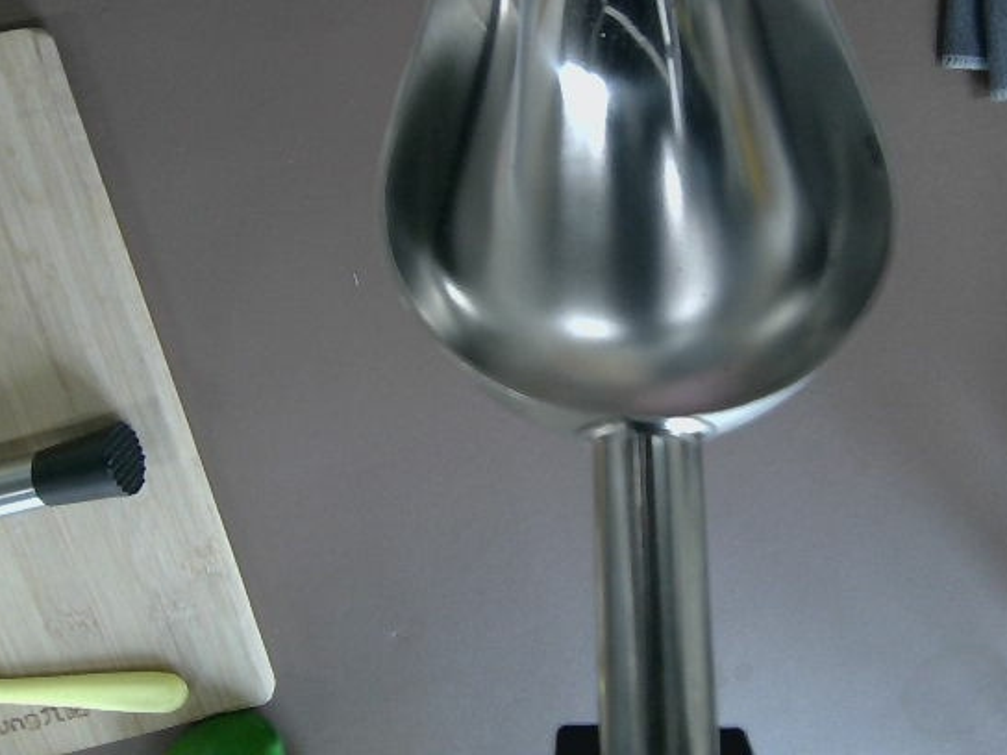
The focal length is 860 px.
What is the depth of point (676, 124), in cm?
13.4
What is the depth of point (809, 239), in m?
0.138
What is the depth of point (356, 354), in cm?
40.5
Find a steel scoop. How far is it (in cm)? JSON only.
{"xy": [639, 185], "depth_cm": 13.3}
